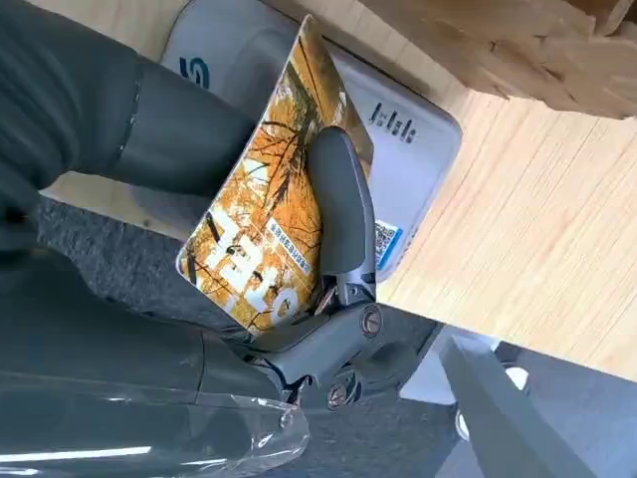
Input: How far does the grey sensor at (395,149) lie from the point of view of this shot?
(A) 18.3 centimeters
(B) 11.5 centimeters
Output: (A) 18.3 centimeters
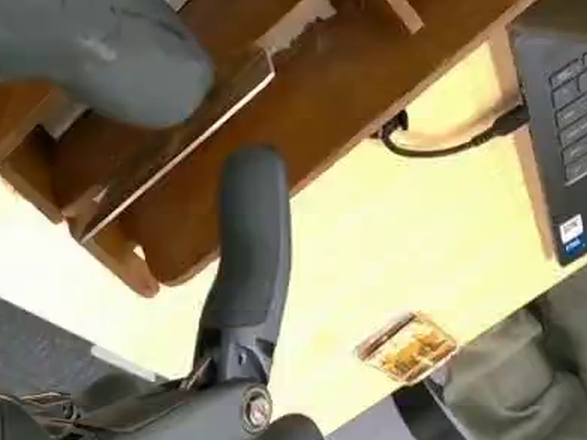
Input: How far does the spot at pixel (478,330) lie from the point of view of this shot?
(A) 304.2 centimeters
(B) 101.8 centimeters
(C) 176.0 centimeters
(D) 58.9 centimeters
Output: (D) 58.9 centimeters
